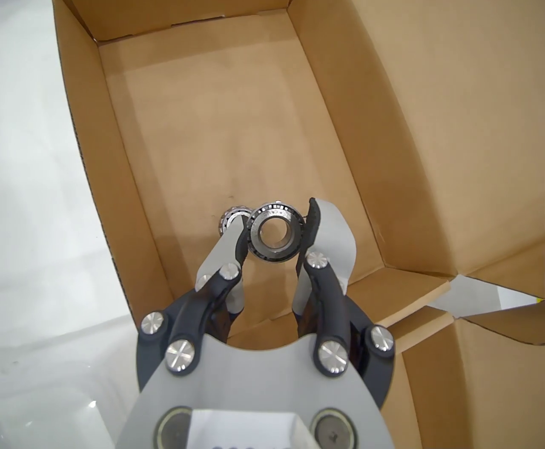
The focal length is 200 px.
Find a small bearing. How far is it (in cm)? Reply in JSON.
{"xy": [288, 247], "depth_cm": 12.1}
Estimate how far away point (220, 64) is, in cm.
19.3
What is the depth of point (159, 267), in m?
0.164
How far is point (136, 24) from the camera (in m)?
0.174
